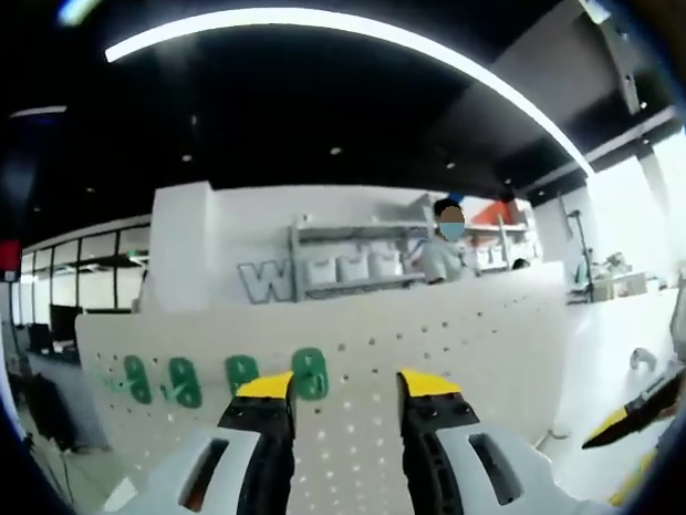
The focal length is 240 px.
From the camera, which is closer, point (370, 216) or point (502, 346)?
point (502, 346)

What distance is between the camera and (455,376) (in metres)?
0.197

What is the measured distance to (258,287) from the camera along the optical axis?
244.9cm

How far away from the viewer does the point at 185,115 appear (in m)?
1.424

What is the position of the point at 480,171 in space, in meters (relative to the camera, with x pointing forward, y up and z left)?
(2.914, 1.305, -2.054)

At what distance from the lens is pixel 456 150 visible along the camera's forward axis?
249.0 centimetres

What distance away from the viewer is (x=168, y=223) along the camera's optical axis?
6.823ft

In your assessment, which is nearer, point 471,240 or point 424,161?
point 424,161

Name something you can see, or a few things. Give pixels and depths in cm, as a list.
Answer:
- pegboard (473, 348): 20.8 cm

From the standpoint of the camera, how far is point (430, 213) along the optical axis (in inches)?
100.73

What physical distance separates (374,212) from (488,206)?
7.730 ft

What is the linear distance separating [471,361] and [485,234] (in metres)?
3.583

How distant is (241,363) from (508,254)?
385.8 centimetres

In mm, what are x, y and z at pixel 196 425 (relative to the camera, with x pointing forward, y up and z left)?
(128, -138, 122)

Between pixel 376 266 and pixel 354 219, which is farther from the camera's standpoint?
pixel 354 219

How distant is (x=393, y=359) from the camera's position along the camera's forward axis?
18.4 cm

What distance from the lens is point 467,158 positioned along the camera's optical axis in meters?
2.658

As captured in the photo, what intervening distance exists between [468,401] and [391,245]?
9.351 ft
